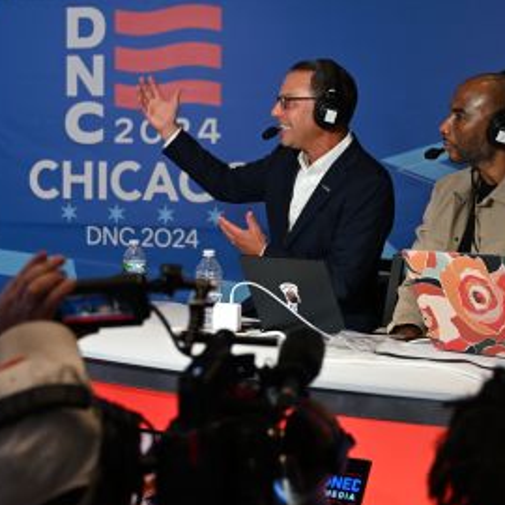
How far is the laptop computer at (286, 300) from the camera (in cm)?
345.9
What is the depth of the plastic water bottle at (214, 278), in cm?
481.4
